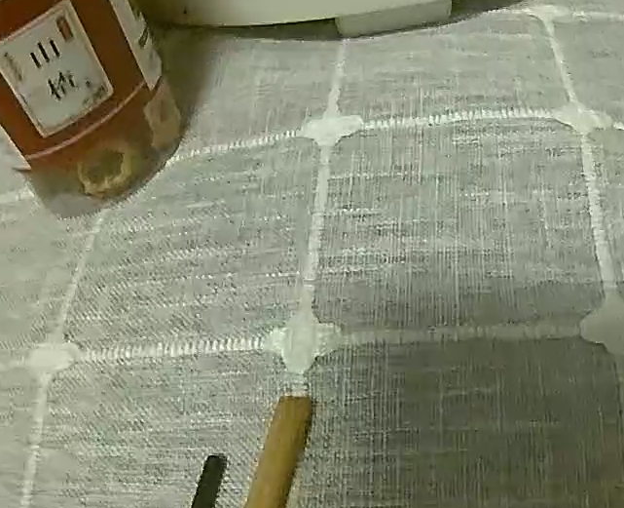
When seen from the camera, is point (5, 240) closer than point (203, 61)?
Yes

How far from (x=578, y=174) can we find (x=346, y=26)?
101 mm

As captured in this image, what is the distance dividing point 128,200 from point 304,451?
103mm

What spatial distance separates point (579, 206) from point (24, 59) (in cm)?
14.8

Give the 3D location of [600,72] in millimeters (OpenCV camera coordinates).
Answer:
(87, -64, 174)

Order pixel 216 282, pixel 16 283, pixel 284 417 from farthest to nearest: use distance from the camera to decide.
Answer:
pixel 16 283 → pixel 216 282 → pixel 284 417

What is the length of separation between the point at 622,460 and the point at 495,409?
0.094 ft

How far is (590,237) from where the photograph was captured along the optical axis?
0.445ft

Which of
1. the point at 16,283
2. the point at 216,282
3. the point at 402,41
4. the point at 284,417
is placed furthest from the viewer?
the point at 402,41

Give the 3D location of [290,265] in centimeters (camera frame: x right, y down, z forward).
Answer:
(-0.5, 0.3, 15.0)

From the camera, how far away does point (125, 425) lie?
13.5 centimetres

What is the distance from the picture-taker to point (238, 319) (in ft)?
0.474

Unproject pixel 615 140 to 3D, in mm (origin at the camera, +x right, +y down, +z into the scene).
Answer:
(82, -37, 154)

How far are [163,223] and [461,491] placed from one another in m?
0.112

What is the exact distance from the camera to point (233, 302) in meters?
0.148

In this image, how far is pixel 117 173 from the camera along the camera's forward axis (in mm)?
179

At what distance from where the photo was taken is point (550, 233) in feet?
0.455

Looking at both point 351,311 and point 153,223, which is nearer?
point 351,311

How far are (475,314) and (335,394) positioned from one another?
0.118 feet

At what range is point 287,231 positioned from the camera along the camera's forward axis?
157mm

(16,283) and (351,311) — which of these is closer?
(351,311)

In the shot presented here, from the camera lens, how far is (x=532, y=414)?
0.370 ft

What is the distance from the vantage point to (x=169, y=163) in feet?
0.616
